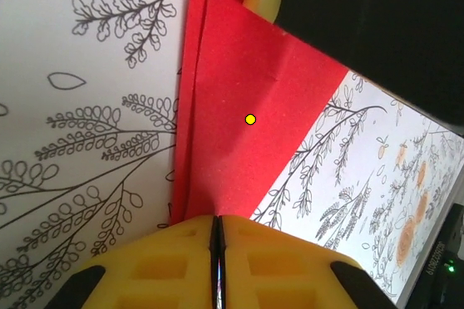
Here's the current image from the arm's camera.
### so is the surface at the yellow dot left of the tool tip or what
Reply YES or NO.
NO

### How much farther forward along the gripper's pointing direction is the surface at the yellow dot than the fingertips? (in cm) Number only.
1.9

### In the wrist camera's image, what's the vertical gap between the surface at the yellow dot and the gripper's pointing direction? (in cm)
up: 2.6

